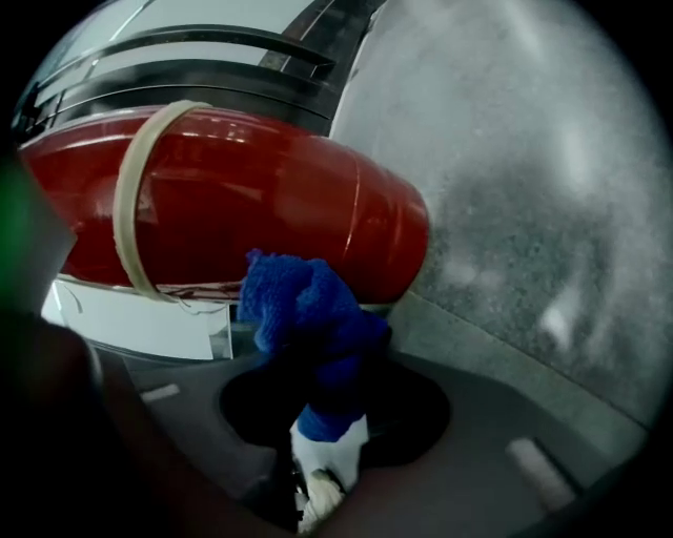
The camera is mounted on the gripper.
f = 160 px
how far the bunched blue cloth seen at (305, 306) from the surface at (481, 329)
Straight line: 9.3 centimeters.
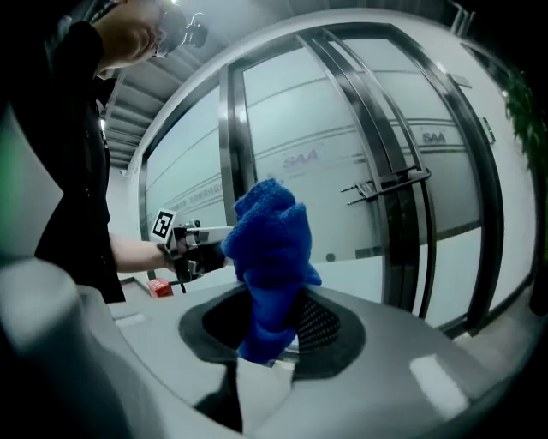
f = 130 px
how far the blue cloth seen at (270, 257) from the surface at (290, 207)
Straight line: 3.7 centimeters.
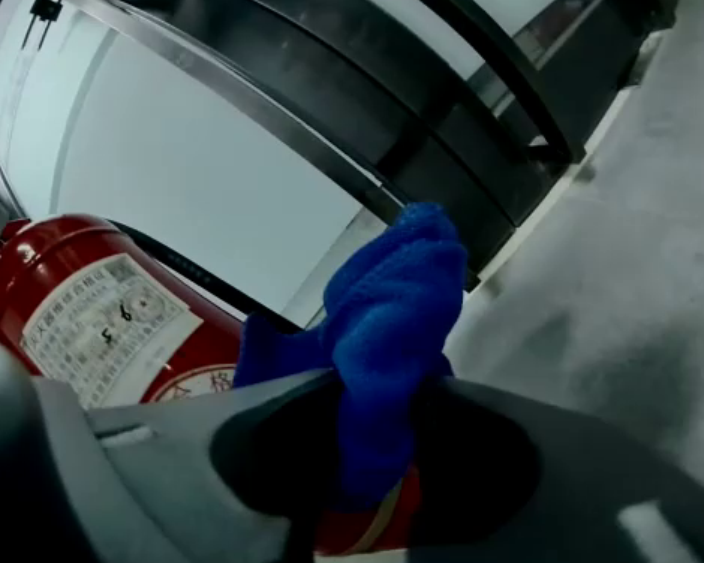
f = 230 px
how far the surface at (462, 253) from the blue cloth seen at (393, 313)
Straight line: 4.0 centimeters.
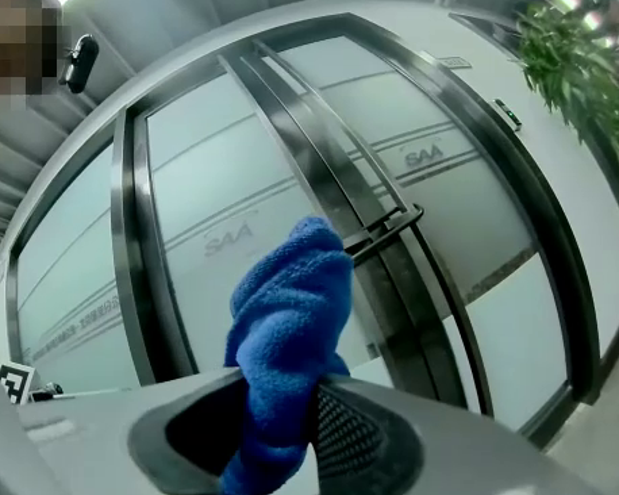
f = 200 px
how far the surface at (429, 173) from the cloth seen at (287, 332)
Straight line: 84.3 centimeters.
